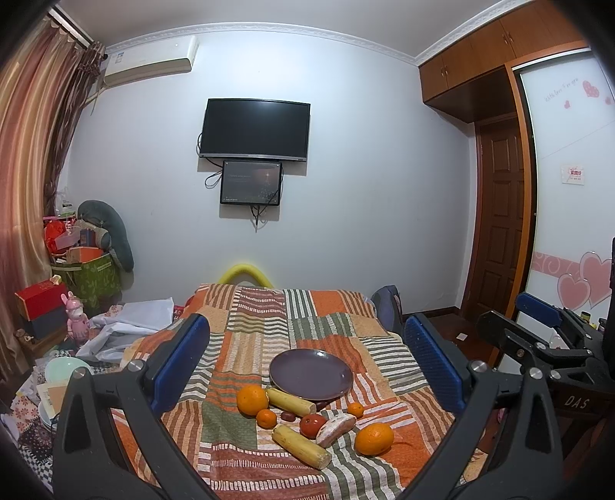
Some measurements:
**Question:** Along the viewing direction, how far away is point (194, 110)? No need to be exact.
**Answer:** About 1.4 m

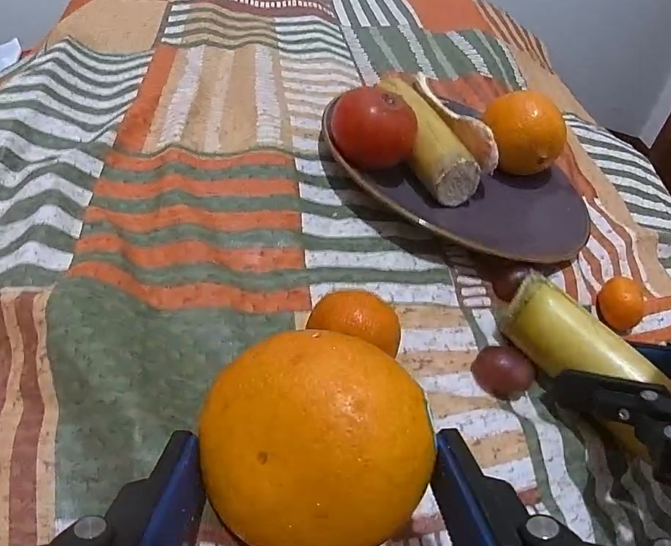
**Question:** Along the viewing direction, how far away is point (655, 191)? No need to be exact.
**Answer:** About 0.4 m

